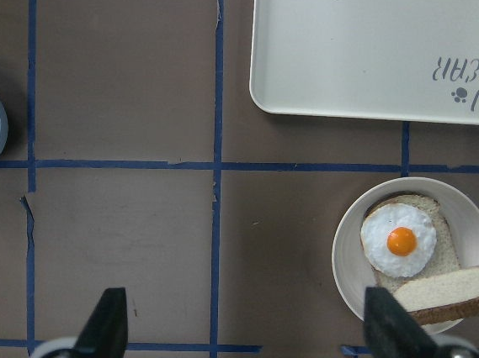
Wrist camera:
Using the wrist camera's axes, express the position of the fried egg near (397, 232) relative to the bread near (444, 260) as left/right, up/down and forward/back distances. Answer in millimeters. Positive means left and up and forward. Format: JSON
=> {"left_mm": 63, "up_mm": 38, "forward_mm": -11}
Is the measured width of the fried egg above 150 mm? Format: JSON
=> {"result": false}
